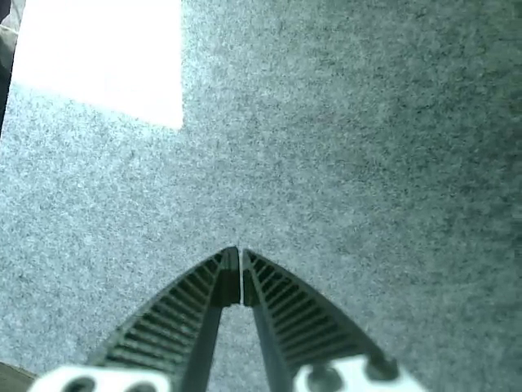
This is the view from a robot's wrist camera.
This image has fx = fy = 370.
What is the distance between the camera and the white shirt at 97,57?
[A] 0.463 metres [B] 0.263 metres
B
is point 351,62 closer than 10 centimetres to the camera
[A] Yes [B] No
B
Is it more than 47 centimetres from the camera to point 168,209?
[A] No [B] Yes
A
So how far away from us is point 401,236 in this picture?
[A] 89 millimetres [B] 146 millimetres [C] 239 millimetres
C
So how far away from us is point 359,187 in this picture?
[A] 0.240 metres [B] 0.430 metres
A
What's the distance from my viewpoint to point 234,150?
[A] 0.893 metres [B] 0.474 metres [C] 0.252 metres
C
